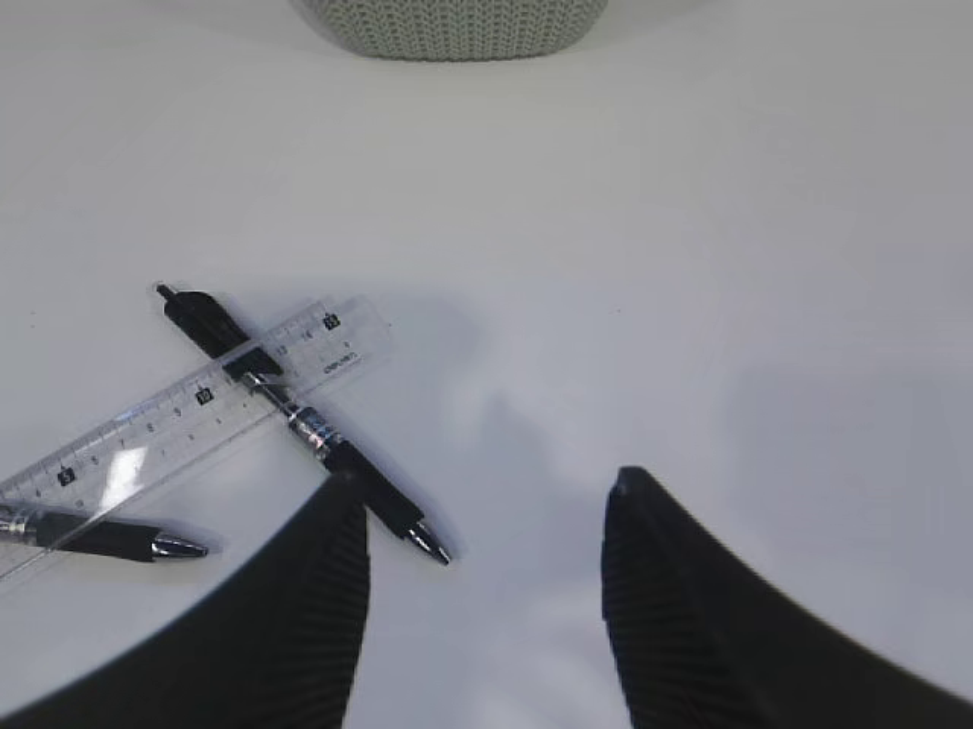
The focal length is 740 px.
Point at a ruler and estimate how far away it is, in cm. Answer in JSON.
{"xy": [184, 424], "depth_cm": 25.5}
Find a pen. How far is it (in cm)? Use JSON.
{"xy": [193, 312], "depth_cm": 27.0}
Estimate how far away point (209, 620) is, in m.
0.076
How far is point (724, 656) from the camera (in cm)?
7.0
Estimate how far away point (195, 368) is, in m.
0.272
